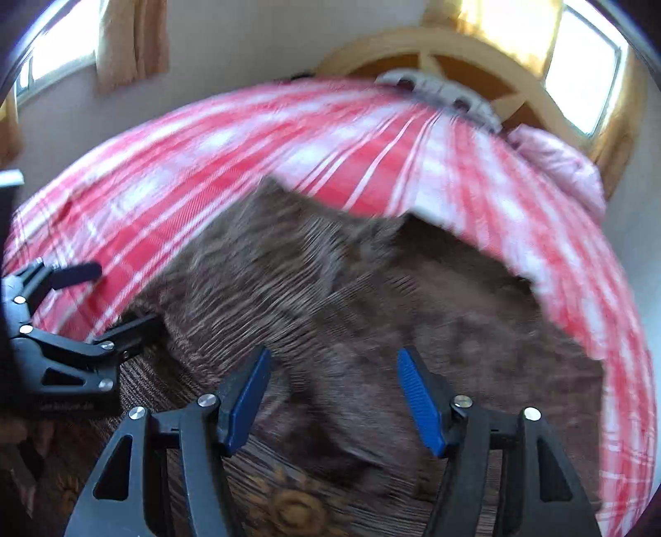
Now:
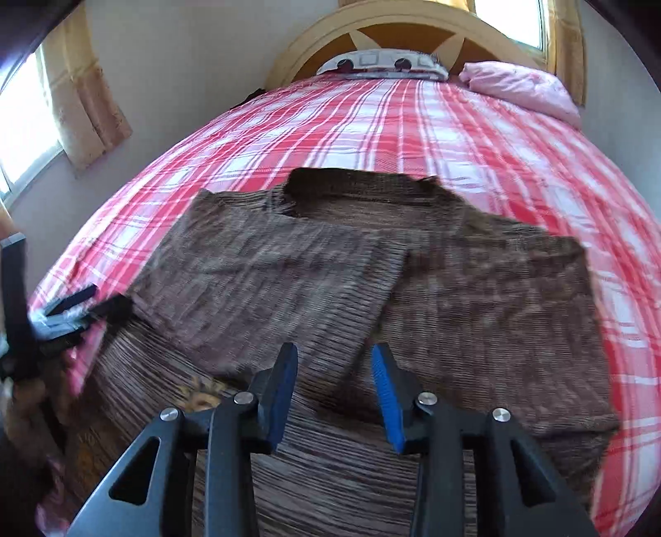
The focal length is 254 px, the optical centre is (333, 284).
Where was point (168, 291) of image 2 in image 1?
[218, 320]
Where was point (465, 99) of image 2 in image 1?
[515, 164]
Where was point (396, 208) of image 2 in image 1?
[488, 296]
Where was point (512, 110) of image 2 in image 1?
[553, 189]
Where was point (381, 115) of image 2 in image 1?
[450, 158]
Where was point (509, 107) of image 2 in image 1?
[550, 185]
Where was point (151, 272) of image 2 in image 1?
[186, 273]
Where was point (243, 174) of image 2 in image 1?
[316, 175]
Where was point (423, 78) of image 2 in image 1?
[477, 123]
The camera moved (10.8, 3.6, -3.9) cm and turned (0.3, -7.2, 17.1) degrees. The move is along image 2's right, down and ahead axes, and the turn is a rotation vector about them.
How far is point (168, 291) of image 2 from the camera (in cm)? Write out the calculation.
In image 1: (218, 320)
Lens distortion: too large to triangulate
Depth ~ 20.0 cm
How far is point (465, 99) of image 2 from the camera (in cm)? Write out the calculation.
In image 1: (515, 164)
Lens distortion: too large to triangulate
Depth ~ 57.6 cm
